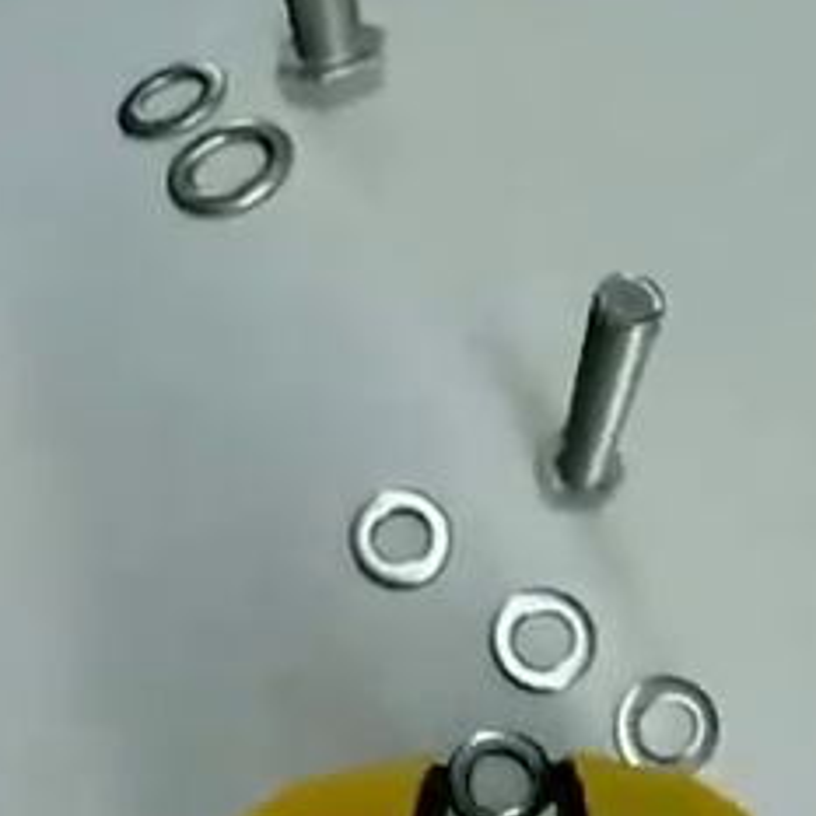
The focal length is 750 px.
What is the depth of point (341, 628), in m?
0.14
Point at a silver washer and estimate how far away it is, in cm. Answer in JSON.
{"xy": [534, 604], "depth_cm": 13.6}
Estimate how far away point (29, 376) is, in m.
0.16
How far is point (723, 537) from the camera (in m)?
0.14
